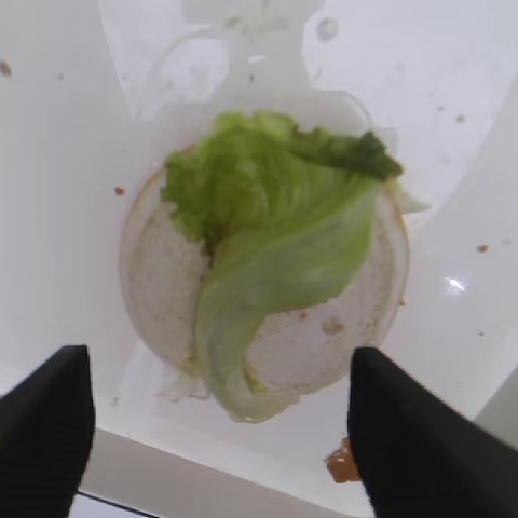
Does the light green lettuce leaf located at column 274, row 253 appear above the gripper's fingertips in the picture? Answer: Yes.
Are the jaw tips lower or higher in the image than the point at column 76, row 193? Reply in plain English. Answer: The jaw tips are lower in the image.
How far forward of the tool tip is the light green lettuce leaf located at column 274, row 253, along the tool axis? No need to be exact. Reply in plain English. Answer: The fingertips would draw even with the light green lettuce leaf located at column 274, row 253 after a forward move of 0.04m.
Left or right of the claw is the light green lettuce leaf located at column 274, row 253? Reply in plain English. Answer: Horizontally, the light green lettuce leaf located at column 274, row 253 is offset from the gripper to the right.
